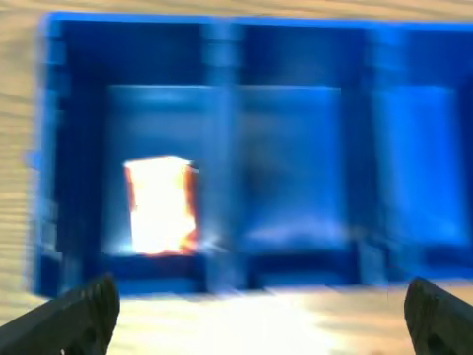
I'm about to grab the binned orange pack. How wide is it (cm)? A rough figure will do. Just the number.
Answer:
4
